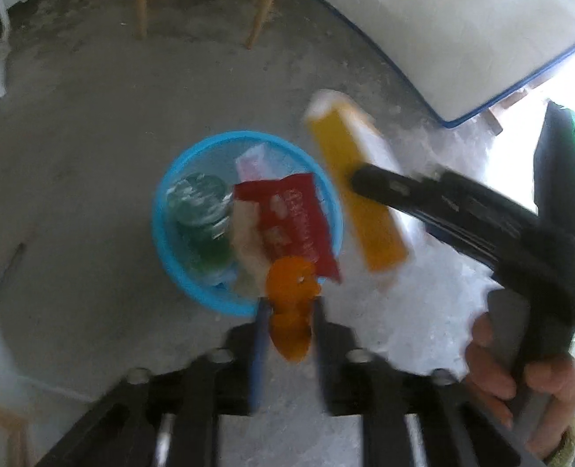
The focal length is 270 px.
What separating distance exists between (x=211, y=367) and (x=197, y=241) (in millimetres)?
226

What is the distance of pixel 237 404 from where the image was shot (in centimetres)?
6.4

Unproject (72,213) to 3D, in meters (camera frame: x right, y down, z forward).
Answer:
(-0.457, -0.046, 0.440)

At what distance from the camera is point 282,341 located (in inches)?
4.68

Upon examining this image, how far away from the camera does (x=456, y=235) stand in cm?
9.1

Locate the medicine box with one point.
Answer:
[367, 225]

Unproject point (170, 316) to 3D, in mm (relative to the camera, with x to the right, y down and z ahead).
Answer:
(-225, 159, 472)

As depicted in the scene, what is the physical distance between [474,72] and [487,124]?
0.67 meters

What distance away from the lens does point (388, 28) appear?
799 mm

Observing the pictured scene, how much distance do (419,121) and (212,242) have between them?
916 millimetres

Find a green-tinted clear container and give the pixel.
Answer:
[199,205]

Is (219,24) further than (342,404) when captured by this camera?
Yes

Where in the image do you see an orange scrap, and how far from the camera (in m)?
[290, 310], 0.118 m

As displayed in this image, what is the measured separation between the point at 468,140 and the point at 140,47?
133.3 cm

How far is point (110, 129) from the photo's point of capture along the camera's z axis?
1.650ft

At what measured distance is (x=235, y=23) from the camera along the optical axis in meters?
0.70

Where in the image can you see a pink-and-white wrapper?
(252, 163)

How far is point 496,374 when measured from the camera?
0.09 metres

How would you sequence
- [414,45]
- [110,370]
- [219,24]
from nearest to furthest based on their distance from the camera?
1. [110,370]
2. [219,24]
3. [414,45]

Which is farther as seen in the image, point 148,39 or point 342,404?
point 148,39

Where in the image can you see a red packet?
(297, 218)

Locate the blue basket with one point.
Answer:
[166,187]

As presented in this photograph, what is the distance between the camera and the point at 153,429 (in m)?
0.05
